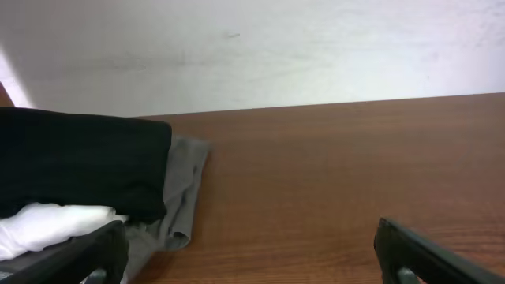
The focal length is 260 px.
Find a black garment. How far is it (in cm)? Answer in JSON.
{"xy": [81, 158], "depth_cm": 27.8}
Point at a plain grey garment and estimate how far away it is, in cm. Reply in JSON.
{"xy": [163, 236], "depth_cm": 27.6}
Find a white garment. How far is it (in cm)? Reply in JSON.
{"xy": [44, 224], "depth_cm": 23.9}
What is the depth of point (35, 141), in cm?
29.9
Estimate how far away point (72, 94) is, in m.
0.608
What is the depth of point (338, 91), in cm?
60.9
